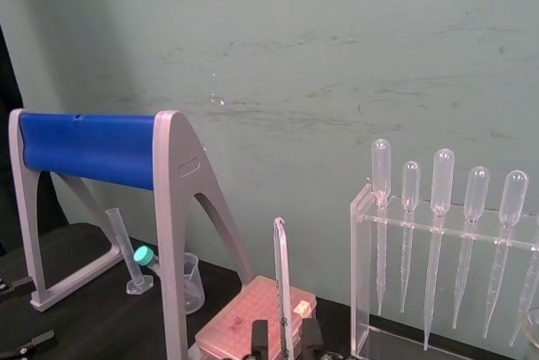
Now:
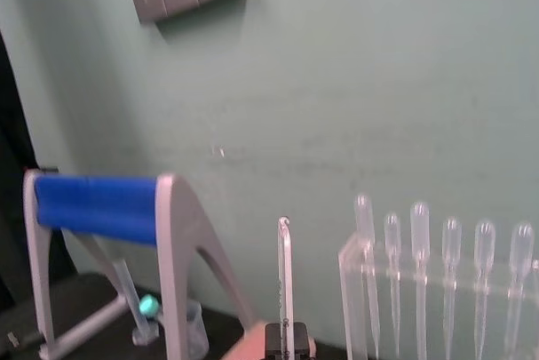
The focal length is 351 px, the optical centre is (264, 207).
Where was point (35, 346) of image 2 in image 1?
[26, 292]
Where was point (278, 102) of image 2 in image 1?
[285, 47]
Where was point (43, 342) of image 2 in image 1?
[34, 289]
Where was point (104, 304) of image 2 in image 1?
[96, 253]
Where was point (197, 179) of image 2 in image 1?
[195, 130]
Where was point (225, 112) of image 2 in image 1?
[226, 57]
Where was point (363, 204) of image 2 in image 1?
[382, 148]
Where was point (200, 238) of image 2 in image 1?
[200, 184]
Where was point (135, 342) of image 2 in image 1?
[129, 291]
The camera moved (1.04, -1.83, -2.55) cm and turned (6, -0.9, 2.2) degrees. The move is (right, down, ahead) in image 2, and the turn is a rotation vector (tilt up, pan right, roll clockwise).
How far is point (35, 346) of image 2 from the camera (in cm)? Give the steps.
In image 1: (26, 292)
Lens distortion: small
Without the rotation = (26, 292) rotated by (-6, 0.9, -2.2) degrees = (31, 340)
Shift in y = 340 - 346 = -6 px, too small to triangulate
Estimated depth: about 39.0 cm
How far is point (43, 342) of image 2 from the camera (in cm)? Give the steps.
In image 1: (34, 289)
Lens distortion: small
Without the rotation = (34, 289) rotated by (-6, 0.9, -2.2) degrees = (39, 337)
Shift in y = 337 - 342 = -5 px, too small to triangulate
Estimated depth: about 39.6 cm
